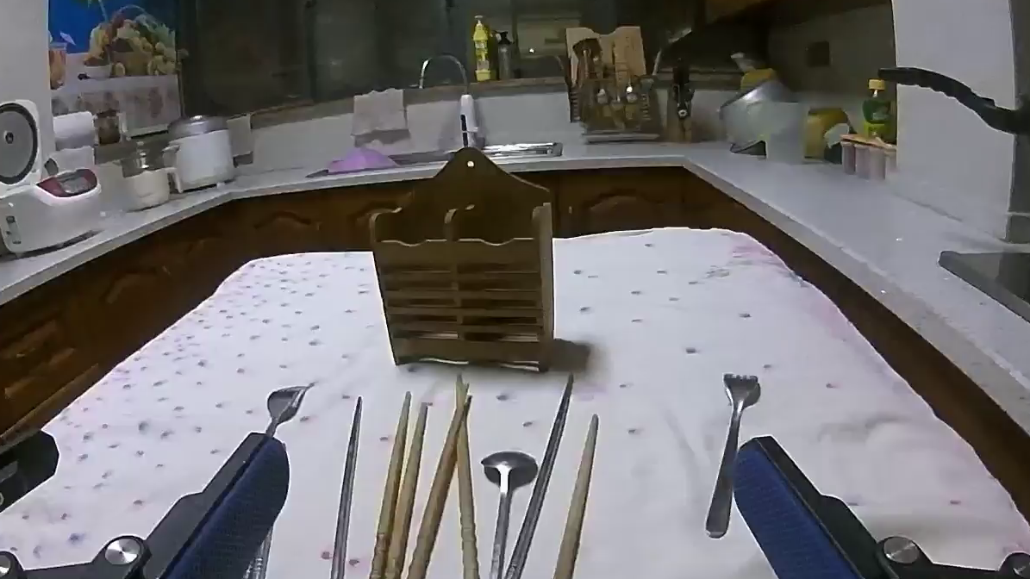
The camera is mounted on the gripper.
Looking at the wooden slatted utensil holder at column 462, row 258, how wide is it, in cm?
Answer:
15.3cm
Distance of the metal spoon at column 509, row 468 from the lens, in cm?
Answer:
33.2cm
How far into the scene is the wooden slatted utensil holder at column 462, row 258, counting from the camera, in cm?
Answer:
43.5cm
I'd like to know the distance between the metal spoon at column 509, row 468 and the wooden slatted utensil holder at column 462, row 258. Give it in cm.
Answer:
17.9cm
